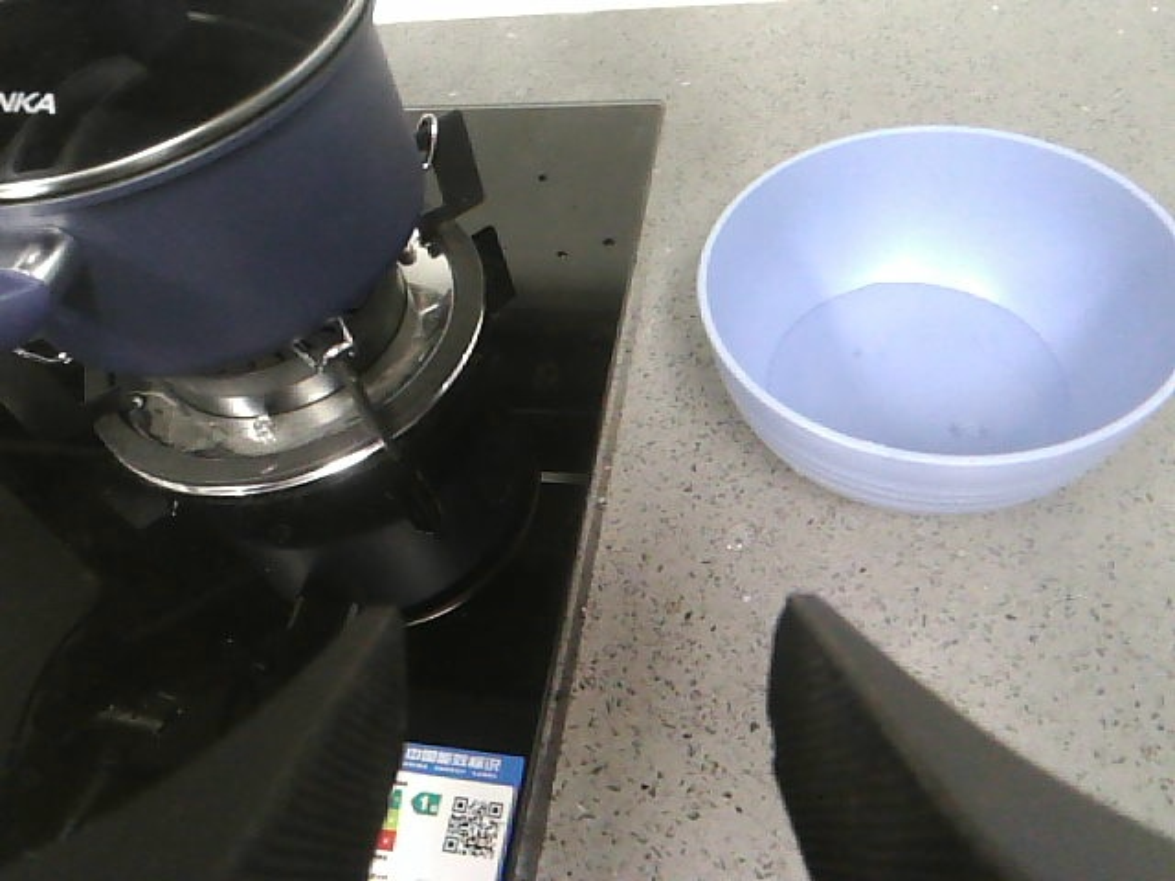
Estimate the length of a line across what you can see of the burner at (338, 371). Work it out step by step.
True size ~ 15.8 cm
Edges: (125, 464), (483, 308)
Size in the image = sqrt((483 - 125)**2 + (464 - 308)**2) = 391 px
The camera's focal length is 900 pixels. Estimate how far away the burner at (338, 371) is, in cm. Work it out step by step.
Distance from the camera = focal length * true size / size in the image = 900 * 15.8 / 391 = 36.4 cm
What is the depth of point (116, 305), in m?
0.279
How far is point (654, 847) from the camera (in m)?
0.263
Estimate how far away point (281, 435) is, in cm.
36.4
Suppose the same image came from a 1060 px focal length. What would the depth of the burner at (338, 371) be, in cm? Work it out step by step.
Distance from the camera = focal length * true size / size in the image = 1060 * 15.8 / 391 = 42.8 cm
